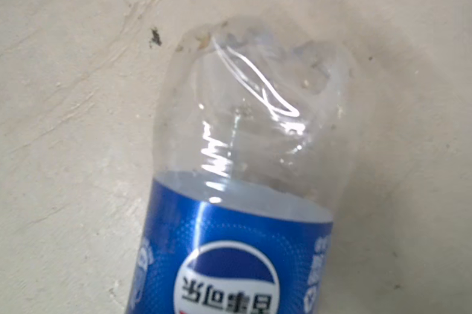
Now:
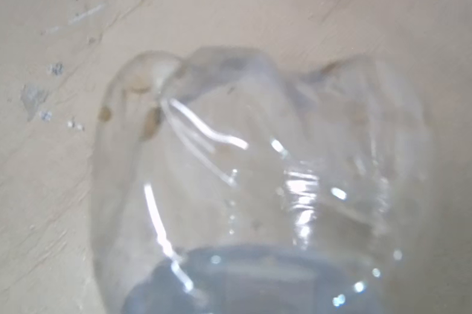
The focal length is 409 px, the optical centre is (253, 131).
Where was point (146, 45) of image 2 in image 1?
out of view
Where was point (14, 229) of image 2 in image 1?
[40, 85]
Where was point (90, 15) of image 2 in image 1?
out of view
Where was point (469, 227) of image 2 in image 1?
out of view
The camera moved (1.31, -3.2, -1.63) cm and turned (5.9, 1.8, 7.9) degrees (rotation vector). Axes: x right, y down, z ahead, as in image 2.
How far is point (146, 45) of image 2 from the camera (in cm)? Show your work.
Match in image 1: out of view, so can't triangulate
Depth ≈ 20.0 cm
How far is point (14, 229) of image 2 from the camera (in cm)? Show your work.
Match in image 1: (40, 85)
Lens distortion: small, but non-square pixels can throw off triangulation
Depth ≈ 20.0 cm
